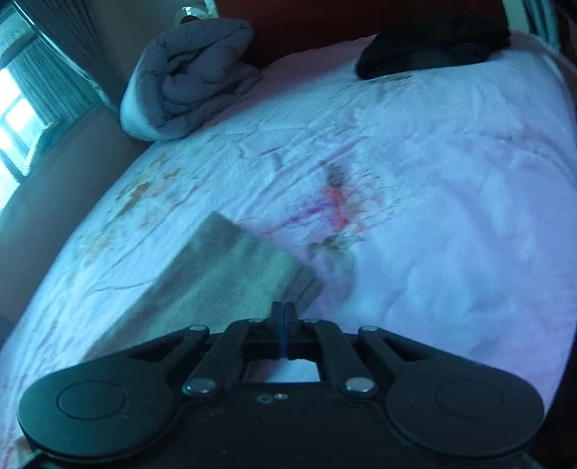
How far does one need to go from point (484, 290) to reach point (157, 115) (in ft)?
2.697

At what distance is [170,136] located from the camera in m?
0.735

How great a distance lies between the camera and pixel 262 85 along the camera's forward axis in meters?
0.730

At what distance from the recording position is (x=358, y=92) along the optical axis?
375 millimetres

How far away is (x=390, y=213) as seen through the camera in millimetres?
192

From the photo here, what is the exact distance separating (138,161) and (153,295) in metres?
1.063

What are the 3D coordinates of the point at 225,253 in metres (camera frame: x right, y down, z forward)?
(-0.051, 0.007, 0.238)

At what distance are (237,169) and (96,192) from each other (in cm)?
148.5

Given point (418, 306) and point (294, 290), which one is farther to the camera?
point (294, 290)

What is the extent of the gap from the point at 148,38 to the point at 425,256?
187.2cm

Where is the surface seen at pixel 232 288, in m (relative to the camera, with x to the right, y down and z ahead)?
(-0.040, 0.034, 0.209)

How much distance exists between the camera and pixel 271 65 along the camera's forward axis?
0.823 m

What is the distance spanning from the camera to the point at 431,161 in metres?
0.204

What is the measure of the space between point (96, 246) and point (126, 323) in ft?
1.370

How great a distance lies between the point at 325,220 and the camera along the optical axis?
0.221 m

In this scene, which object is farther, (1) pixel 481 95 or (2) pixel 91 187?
(2) pixel 91 187

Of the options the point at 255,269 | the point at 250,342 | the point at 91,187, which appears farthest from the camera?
the point at 91,187

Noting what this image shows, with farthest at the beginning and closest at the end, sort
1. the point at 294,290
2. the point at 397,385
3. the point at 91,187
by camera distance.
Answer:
1. the point at 91,187
2. the point at 294,290
3. the point at 397,385

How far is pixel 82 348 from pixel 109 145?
1552 millimetres

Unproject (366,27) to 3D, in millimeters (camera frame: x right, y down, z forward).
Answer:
(238, -618, 548)

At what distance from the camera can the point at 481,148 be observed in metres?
0.178

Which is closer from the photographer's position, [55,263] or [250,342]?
[250,342]

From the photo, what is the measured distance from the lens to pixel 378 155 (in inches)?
9.63
